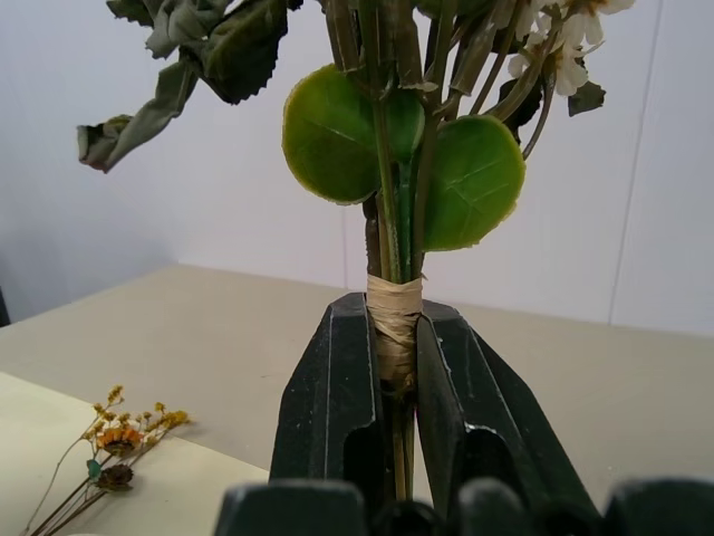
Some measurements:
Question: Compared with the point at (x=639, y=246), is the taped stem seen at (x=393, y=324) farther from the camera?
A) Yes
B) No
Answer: B

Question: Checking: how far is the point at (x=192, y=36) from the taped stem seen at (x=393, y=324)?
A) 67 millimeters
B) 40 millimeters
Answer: A

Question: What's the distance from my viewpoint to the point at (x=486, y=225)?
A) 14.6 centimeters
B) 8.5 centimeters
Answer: B

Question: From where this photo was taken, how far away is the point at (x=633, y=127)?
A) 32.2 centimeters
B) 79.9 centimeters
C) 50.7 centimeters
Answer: C

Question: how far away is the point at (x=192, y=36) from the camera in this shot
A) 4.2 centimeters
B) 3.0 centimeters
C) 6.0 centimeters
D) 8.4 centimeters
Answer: D

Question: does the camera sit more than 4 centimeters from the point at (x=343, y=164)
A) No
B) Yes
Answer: B

